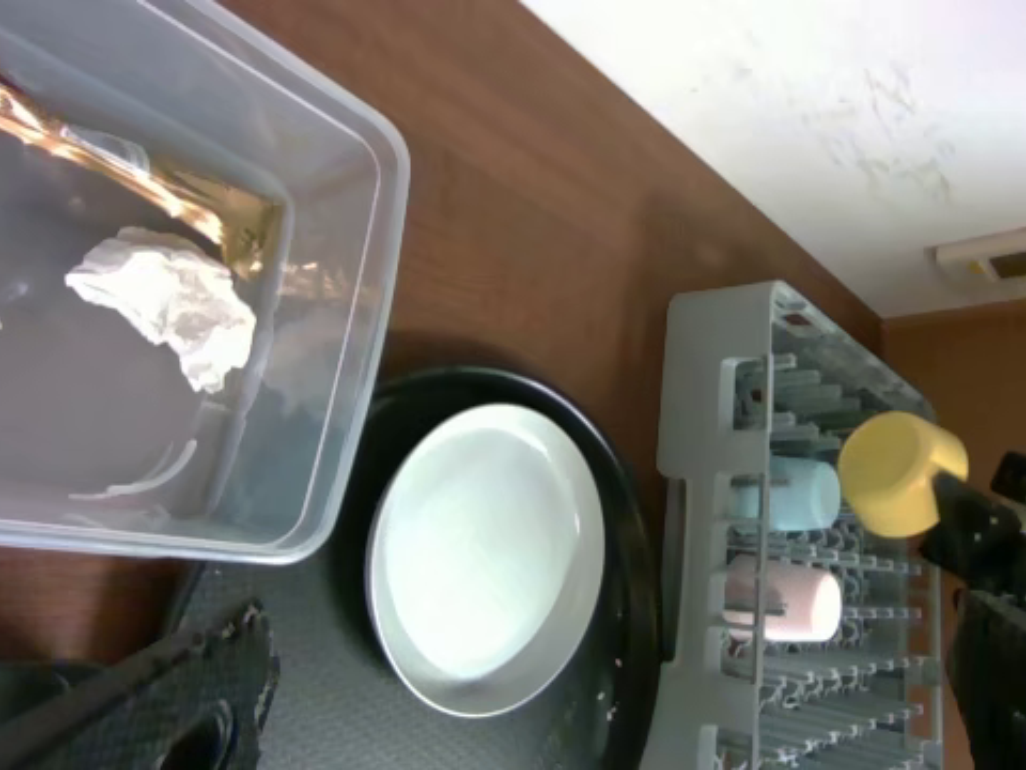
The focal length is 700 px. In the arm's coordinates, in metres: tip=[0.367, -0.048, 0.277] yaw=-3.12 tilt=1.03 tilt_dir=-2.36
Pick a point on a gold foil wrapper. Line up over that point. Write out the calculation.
Gold foil wrapper: pixel (234, 217)
Spot straight below the gripper: (139, 558)
Offset right in the picture ~ 0.038 m
Offset up in the picture ~ 0.147 m
Picture right, in the arm's axes = (cos(yaw), sin(yaw)) = (cos(-3.12), sin(-3.12)) = (-1.000, -0.022)
Picture up, in the arm's axes = (-sin(yaw), cos(yaw)) = (0.022, -1.000)
Move = offset right * picture right + offset up * picture up = 0.038 * (-1.000, -0.022) + 0.147 * (0.022, -1.000) = (-0.035, -0.148) m
New position = tip + move = (0.367, -0.048) + (-0.035, -0.148) = (0.332, -0.196) m
Distance to move = sqrt((-0.035)**2 + (-0.148)**2) = 0.152 m
Lined up to begin with (within 0.02 m)? 0.152 >= 0.02, so no
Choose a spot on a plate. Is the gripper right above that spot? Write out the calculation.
Plate: pixel (484, 537)
Spot straight below the gripper: (139, 558)
Offset right in the picture ~ 0.219 m
Offset up in the picture ~ -0.001 m
Picture right, in the arm's axes = (cos(yaw), sin(yaw)) = (cos(-3.12), sin(-3.12)) = (-1.000, -0.022)
Picture up, in the arm's axes = (-sin(yaw), cos(yaw)) = (0.022, -1.000)
Move = offset right * picture right + offset up * picture up = 0.219 * (-1.000, -0.022) + (-0.001) * (0.022, -1.000) = (-0.219, -0.004) m
New position = tip + move = (0.367, -0.048) + (-0.219, -0.004) = (0.148, -0.052) m
Distance to move = sqrt((-0.219)**2 + (-0.004)**2) = 0.219 m
Lined up (within 0.02 m)? 0.219 >= 0.02, so no
